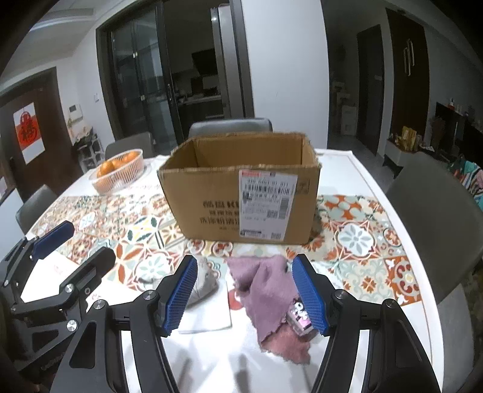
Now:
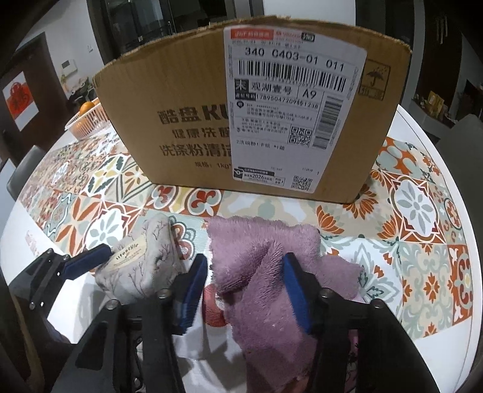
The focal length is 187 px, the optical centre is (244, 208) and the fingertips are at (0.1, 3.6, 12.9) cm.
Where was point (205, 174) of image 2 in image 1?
[223, 233]
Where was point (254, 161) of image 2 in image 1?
[251, 226]
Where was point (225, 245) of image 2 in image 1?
[238, 269]
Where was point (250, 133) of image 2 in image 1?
[249, 214]
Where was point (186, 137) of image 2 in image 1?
[216, 214]
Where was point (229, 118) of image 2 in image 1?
[239, 208]
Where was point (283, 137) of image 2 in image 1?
[264, 215]
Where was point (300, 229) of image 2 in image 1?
[275, 257]
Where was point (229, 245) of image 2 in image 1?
[240, 269]
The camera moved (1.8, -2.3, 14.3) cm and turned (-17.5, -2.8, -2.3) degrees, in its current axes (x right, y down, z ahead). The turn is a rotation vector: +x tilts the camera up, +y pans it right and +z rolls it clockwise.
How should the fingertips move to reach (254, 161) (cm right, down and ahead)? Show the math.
Match in image 1: (251, 226)
Lens distortion: small
Without the rotation = (251, 226) rotated by (17.5, 2.8, 2.3) degrees = (261, 169)
Shift in y = 169 - 161 = 8 px, too small to triangulate
Estimated depth ≈ 14.1 cm
Right of the camera = (x - centre x) * depth / focal length = (254 - 244) * 14.1 / 187 = 0.8 cm
Down from the camera = (y - centre y) * depth / focal length = (161 - 208) * 14.1 / 187 = -3.5 cm
From the fingertips = (right, down, depth) - fingertips = (0.8, -3.5, 14.1) - (0.1, 3.6, 12.9) = (0.7, -7.1, 1.2) cm
Between the fingers? no
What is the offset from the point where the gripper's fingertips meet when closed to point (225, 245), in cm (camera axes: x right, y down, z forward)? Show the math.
Match in image 1: (238, 269)
Lens distortion: too large to triangulate
Estimated depth ≈ 13.6 cm
Right of the camera = (x - centre x) * depth / focal length = (225 - 244) * 13.6 / 187 = -1.4 cm
Down from the camera = (y - centre y) * depth / focal length = (245 - 208) * 13.6 / 187 = 2.7 cm
From the fingertips = (right, down, depth) - fingertips = (-1.4, 2.7, 13.6) - (0.1, 3.6, 12.9) = (-1.5, -0.9, 0.7) cm
Between the fingers? maybe
